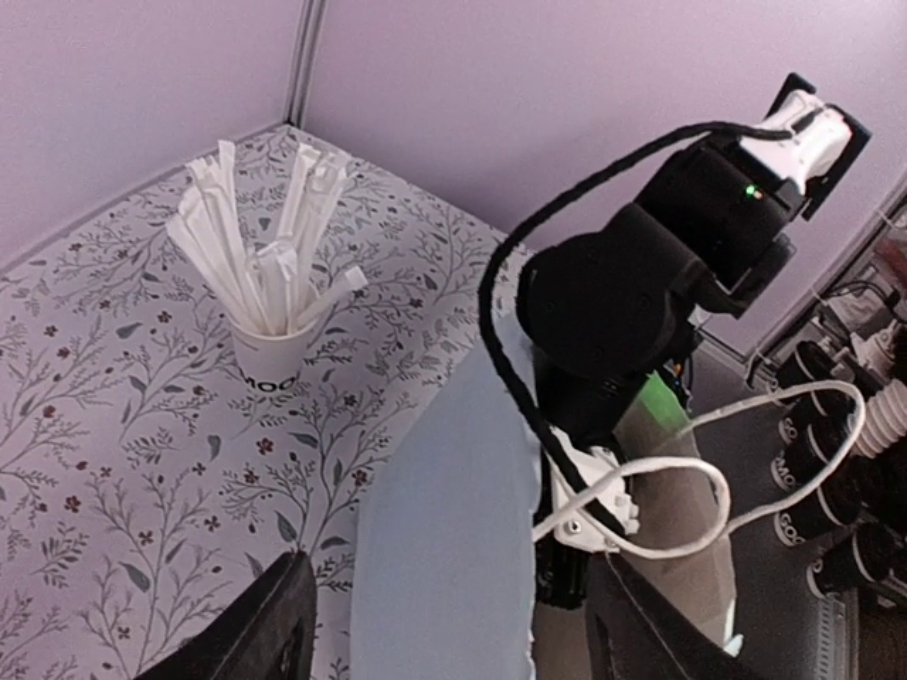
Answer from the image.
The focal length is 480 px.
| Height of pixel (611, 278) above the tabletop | 0.333 m |
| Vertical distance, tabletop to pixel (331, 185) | 0.212 m |
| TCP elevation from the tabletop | 0.324 m |
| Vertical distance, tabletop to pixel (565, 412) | 0.239 m |
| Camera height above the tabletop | 0.422 m |
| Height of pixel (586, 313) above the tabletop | 0.317 m |
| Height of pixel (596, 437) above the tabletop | 0.230 m |
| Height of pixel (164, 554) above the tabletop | 0.000 m |
